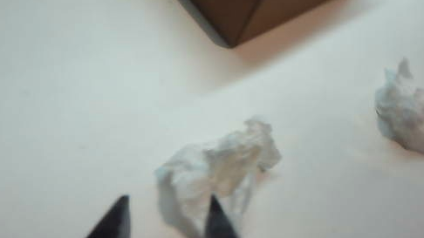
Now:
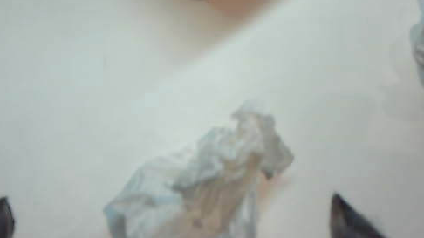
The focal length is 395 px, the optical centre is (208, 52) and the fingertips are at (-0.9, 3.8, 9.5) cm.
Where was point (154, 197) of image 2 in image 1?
[191, 163]
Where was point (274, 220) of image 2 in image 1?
[262, 198]
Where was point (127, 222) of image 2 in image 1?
[174, 175]
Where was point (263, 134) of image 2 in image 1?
[264, 136]
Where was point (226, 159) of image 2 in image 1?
[239, 143]
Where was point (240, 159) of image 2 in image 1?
[247, 146]
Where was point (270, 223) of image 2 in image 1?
[259, 200]
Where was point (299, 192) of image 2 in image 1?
[282, 184]
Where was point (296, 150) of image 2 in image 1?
[283, 153]
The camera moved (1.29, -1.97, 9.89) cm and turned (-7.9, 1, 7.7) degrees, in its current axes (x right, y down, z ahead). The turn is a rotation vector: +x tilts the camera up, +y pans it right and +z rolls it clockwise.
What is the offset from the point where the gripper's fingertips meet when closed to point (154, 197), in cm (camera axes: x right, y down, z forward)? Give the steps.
Same point in image 1: (191, 163)
Lens distortion: small
Corrected for the turn = (191, 163) rotated by (7.9, -1, -7.7) degrees = (196, 108)
Shift in y = 108 − 197 = -89 px
Pixels from centre = 108 − 52 = 56 px
Depth = (focal length × move down − pixels from centre × move ahead) ÷ shift = (395 × (-1.97) − 56 × 9.89) ÷ (-89) = (-778.15 − 553.84) ÷ (-89) = -1331.99 ÷ (-89) = 15.0 cm
Right of the camera = (x − centre x) × depth ÷ focal length = (154 − 208) × 15.0 ÷ 395 = -2.1 cm
Down from the camera = (y − centre y) × depth ÷ focal length = (197 − 52) × 15.0 ÷ 395 = 5.5 cm
From the fingertips = (right, down, depth) − fingertips = (-2.1, 5.5, 15.0) − (-0.9, 3.8, 9.5) = (-1.2, 1.7, 5.5) cm
Between the fingers? no
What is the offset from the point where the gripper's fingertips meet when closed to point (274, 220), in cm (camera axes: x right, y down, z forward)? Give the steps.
Same point in image 1: (262, 198)
Lens distortion: small
Corrected for the turn = (262, 198) rotated by (7.9, -1, -7.7) degrees = (268, 131)
Shift in y = 131 − 220 = -89 px
Pixels from centre = 131 − 52 = 79 px
Depth = (focal length × move down − pixels from centre × move ahead) ÷ shift = (395 × (-1.97) − 79 × 9.89) ÷ (-89) = (-778.15 − 781.31) ÷ (-89) = -1559.46 ÷ (-89) = 17.5 cm
Right of the camera = (x − centre x) × depth ÷ focal length = (274 − 208) × 17.5 ÷ 395 = 2.9 cm
Down from the camera = (y − centre y) × depth ÷ focal length = (220 − 52) × 17.5 ÷ 395 = 7.4 cm
From the fingertips = (right, down, depth) − fingertips = (2.9, 7.4, 17.5) − (-0.9, 3.8, 9.5) = (3.8, 3.6, 8.0) cm
Between the fingers? no
